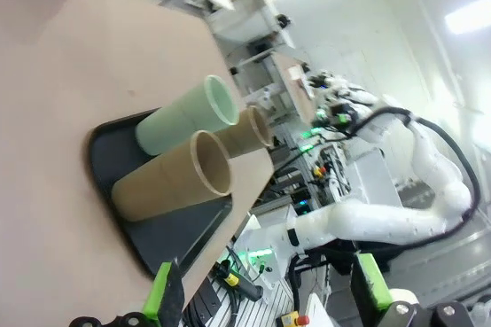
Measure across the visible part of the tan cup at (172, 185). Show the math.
True size ≈ 7.0 cm
Edge pixels: (163, 154), (179, 208)
Size in the image = sqrt((179 - 163)^2 + (208 - 154)^2) = 56 px
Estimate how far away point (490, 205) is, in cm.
368.2
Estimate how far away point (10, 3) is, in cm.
33.0
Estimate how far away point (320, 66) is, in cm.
544.0
